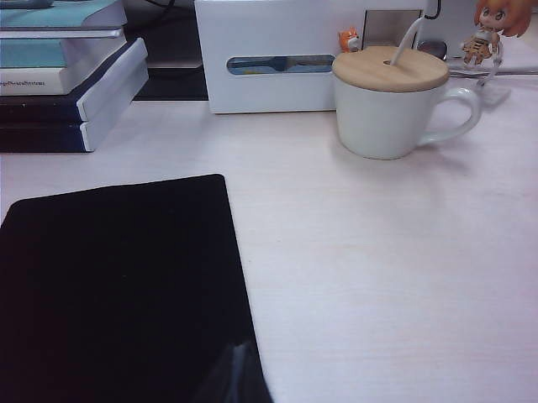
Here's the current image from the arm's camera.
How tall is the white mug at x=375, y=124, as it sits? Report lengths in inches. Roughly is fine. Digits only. 3
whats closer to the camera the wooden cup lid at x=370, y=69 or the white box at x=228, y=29 wooden cup lid
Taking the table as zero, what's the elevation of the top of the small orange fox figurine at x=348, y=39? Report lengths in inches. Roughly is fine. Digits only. 4
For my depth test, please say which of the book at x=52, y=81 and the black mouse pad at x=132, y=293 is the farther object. book
